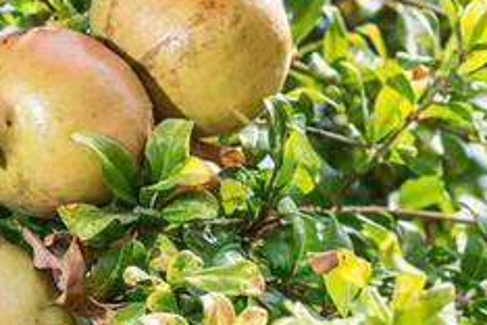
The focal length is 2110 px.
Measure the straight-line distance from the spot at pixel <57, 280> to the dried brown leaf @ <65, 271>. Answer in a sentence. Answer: From the spot at pixel <57, 280> to the dried brown leaf @ <65, 271> it is 0.8cm.
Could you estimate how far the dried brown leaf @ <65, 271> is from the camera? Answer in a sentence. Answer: The z-distance from the camera to the dried brown leaf @ <65, 271> is 76.1cm.
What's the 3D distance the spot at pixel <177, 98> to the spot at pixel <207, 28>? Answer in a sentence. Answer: distance from the spot at pixel <177, 98> to the spot at pixel <207, 28> is roughly 3.0cm
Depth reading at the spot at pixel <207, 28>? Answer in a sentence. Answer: The spot at pixel <207, 28> is at a depth of 79.2cm.
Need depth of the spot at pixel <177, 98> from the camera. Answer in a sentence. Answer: From where the picture was taken, the spot at pixel <177, 98> is about 80.2cm away.
